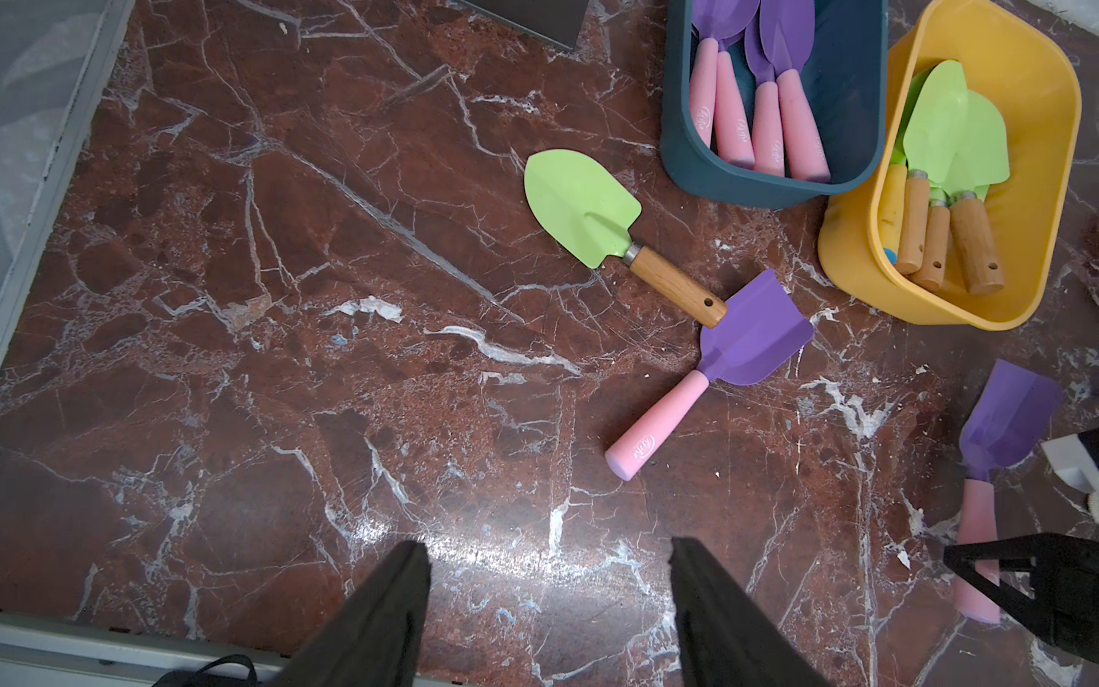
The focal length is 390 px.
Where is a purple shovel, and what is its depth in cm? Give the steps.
Location: (765, 330)
Edge pixels: (610, 446), (792, 302)
Span in pixels = √((792 - 610)² + (446 - 302)²) = 232 px
Real span ≈ 19.5 cm
Depth = focal length · real span / span in pixels = 390 · 19.5 / 232 = 32.8 cm
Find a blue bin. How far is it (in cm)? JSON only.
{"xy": [845, 67], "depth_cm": 32.1}
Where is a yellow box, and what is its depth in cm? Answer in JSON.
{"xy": [990, 30], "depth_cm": 32.7}
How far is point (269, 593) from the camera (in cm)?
26.8
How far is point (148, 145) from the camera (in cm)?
27.5
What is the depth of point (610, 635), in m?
0.301
